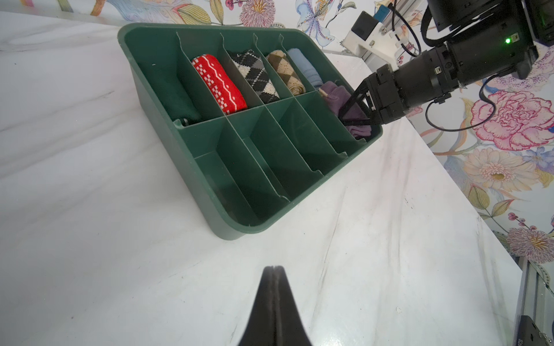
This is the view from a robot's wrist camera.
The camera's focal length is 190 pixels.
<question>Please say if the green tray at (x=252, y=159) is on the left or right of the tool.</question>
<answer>left</answer>
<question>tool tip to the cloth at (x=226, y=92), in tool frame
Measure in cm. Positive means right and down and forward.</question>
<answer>[-5.8, -5.7, 20.0]</answer>
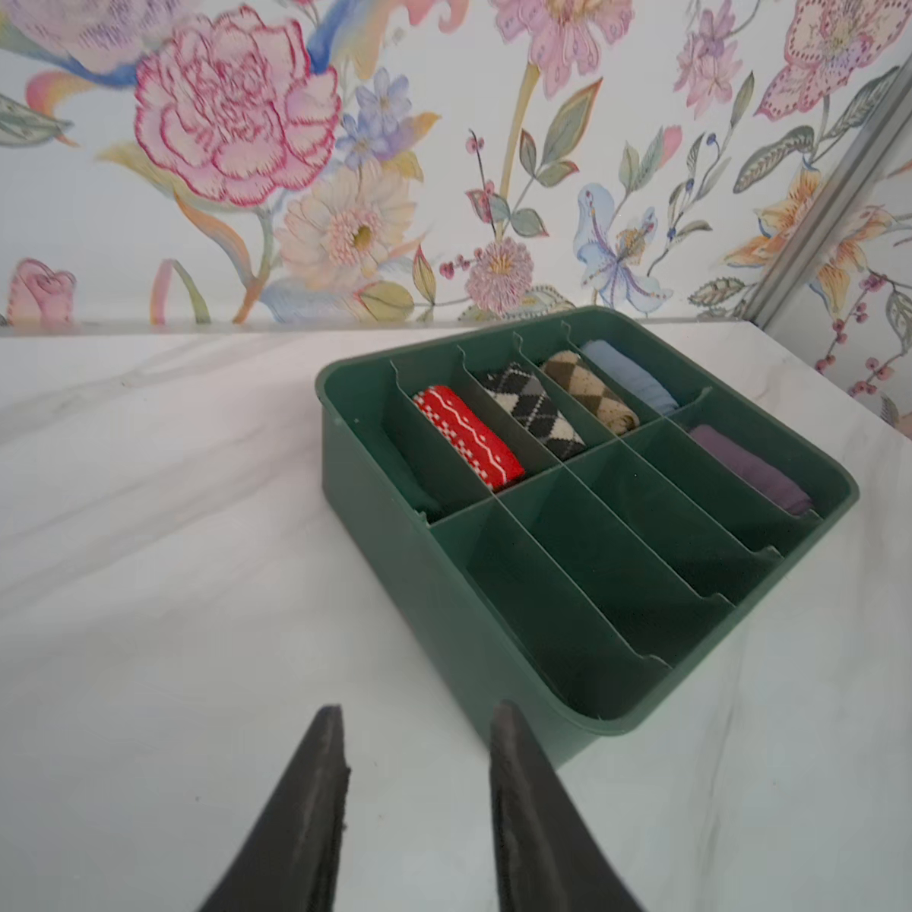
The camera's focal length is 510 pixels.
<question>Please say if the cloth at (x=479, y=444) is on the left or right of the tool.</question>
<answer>right</answer>
